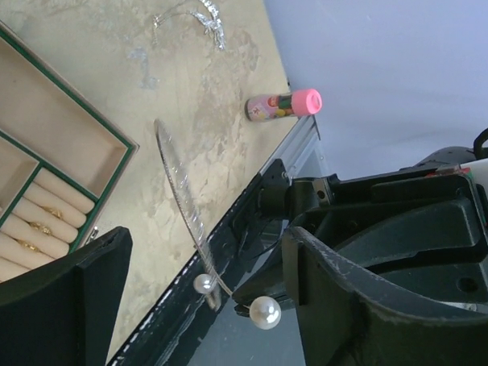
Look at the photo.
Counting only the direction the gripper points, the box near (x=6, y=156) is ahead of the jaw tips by 120 mm.
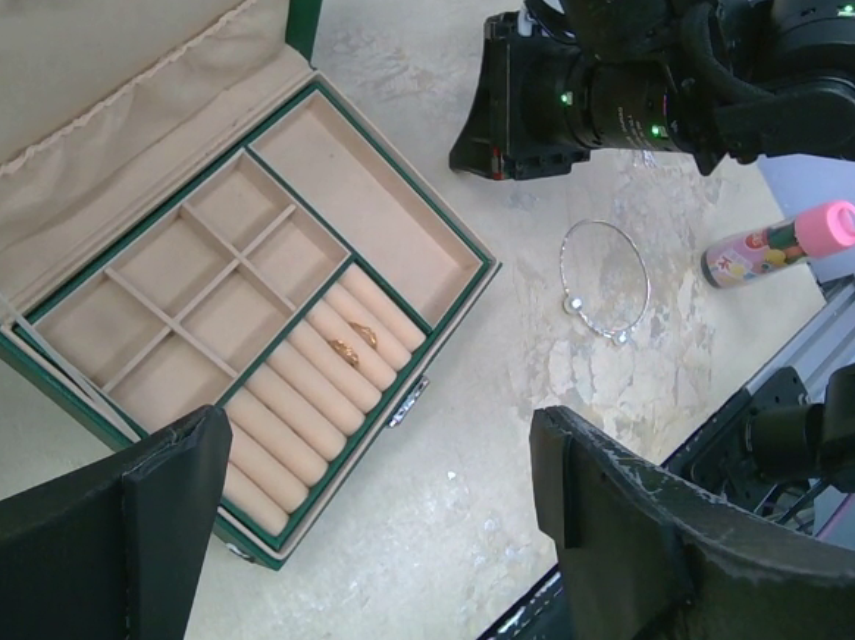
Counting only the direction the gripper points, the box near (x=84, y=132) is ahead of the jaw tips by 150 mm.
